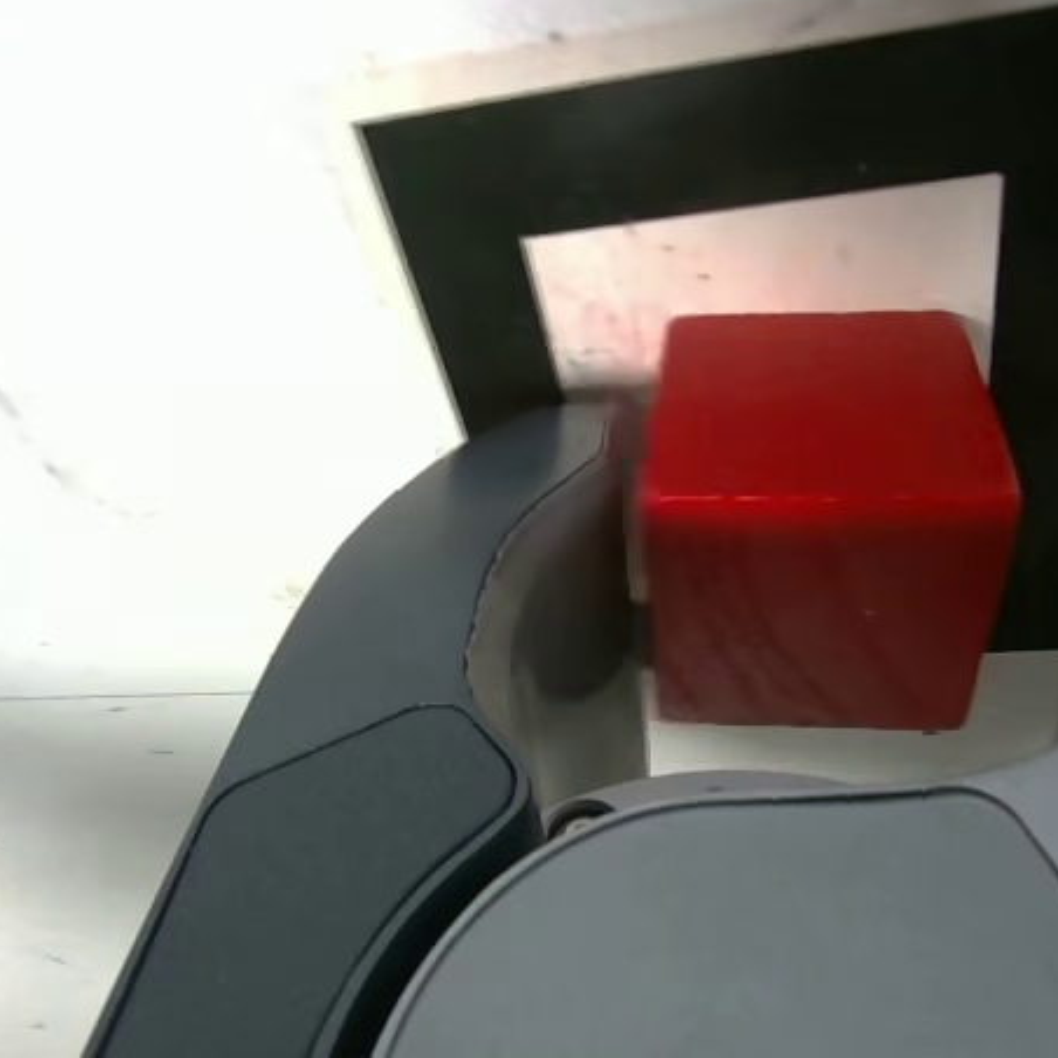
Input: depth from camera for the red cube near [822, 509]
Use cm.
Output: 9.6 cm
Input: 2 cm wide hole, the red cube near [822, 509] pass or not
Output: no
